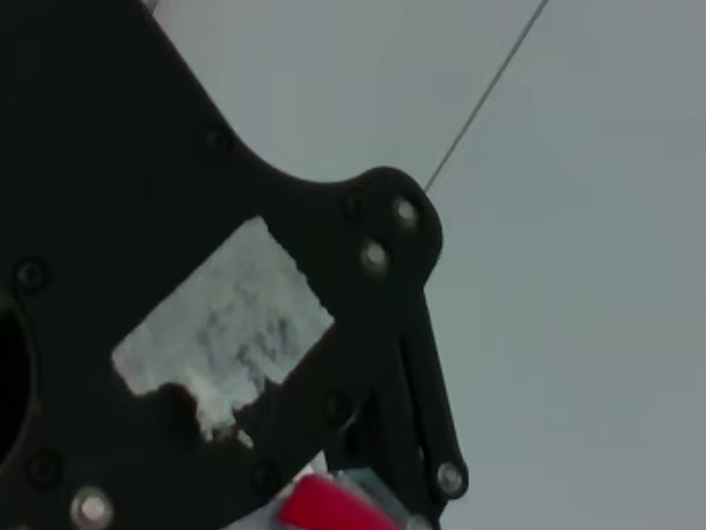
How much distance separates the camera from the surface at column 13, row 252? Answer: 11 centimeters
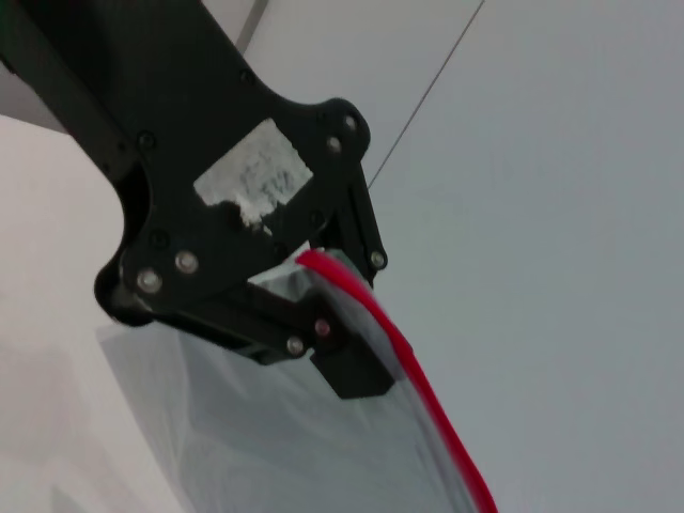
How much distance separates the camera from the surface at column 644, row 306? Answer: 29 centimeters
